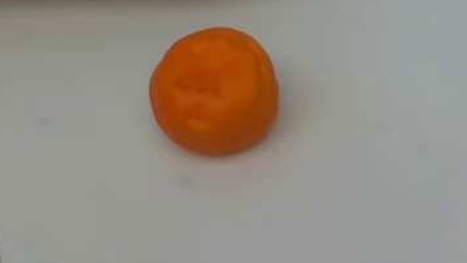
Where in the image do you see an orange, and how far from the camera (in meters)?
column 213, row 92, 0.42 m
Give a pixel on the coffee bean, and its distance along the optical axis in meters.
No coffee bean in view, so I can't say.
